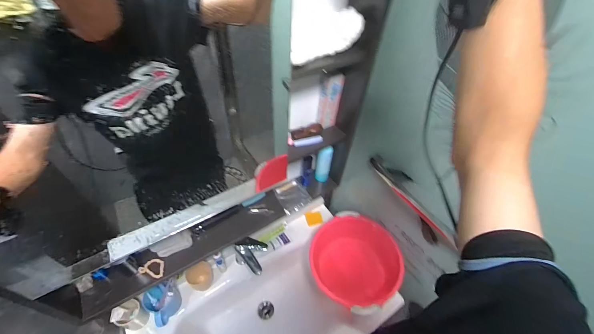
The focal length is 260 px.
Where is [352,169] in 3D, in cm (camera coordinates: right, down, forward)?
(21.7, 1.0, 100.9)

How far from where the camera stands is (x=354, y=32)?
0.52m

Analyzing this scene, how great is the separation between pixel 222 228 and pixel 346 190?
522 mm

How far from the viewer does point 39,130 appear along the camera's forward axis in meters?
0.62

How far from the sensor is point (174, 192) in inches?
39.85

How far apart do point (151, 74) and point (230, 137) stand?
1415mm

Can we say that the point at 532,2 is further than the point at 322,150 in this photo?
No

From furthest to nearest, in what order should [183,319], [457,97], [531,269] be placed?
[183,319] > [457,97] > [531,269]

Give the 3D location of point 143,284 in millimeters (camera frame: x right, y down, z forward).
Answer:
(-385, 295, 650)

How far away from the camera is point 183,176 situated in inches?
39.97

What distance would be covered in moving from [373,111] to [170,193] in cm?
80.5

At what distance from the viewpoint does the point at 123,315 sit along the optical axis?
731 mm

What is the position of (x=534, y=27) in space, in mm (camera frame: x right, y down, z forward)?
(223, -131, 244)

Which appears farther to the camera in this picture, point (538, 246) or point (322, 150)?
point (322, 150)

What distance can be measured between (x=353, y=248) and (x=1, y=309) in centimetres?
82.5

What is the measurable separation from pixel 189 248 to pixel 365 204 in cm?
63.2

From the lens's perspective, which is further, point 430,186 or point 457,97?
point 430,186

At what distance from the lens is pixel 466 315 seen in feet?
0.83

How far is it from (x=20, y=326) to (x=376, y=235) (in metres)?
0.84

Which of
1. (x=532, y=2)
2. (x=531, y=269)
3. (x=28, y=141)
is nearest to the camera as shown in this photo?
(x=531, y=269)

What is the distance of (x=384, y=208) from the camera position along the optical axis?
92.3 cm

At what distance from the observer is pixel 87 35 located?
0.58m

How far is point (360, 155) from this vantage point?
0.96m
